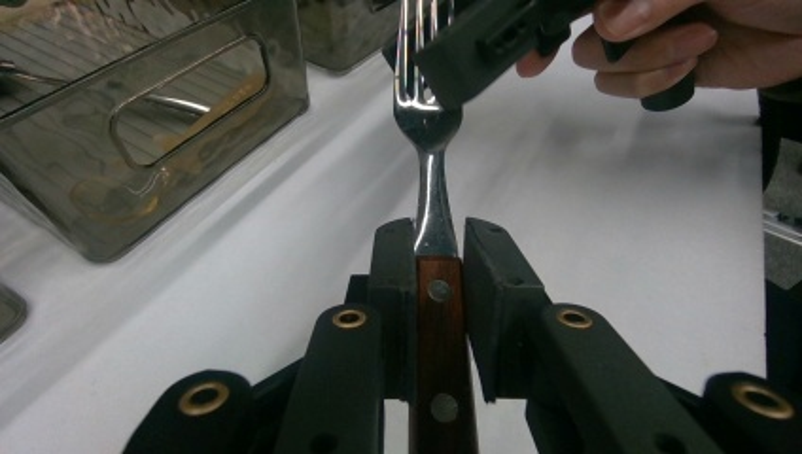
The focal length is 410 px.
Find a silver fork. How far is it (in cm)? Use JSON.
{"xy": [426, 122], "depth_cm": 13.8}
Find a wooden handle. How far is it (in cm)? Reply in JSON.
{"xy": [441, 409], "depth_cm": 7.8}
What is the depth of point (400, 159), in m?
0.239
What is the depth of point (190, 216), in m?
0.204
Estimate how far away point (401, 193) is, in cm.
22.3
